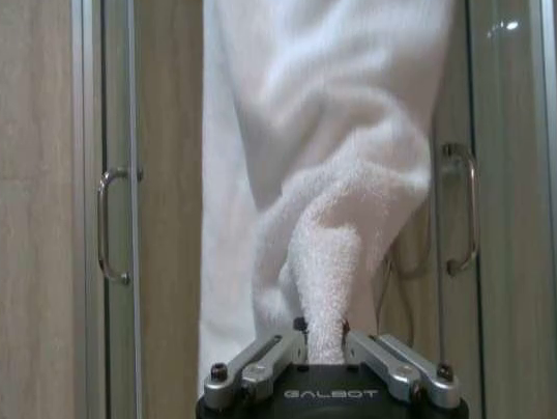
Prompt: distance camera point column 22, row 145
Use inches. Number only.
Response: 34.5

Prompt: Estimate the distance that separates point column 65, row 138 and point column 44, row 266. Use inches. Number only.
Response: 9.9

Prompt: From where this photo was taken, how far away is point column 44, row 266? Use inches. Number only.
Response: 34.7

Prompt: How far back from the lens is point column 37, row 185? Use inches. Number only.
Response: 34.9

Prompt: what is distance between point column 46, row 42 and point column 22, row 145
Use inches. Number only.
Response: 8.5

